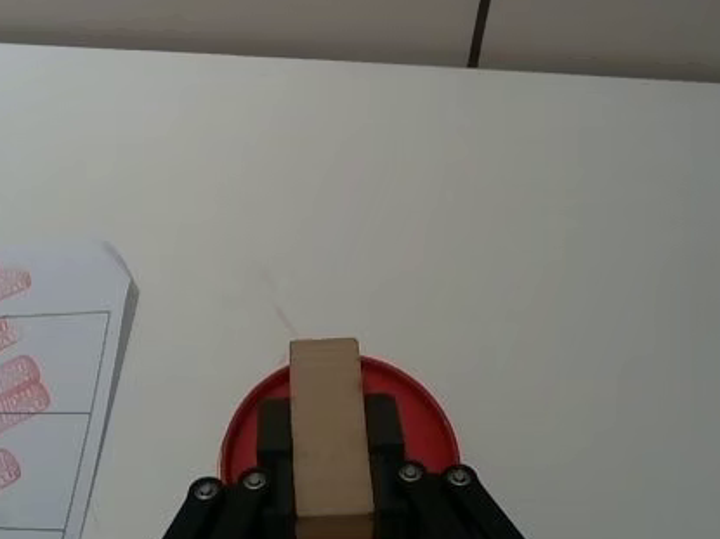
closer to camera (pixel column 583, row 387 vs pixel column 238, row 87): Pixel column 583, row 387.
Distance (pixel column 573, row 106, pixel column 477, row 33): 51 mm.
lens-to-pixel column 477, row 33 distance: 290 mm.
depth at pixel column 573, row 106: 277 mm.
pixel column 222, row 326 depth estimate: 221 mm.
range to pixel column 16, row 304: 219 mm.
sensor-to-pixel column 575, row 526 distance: 193 mm.
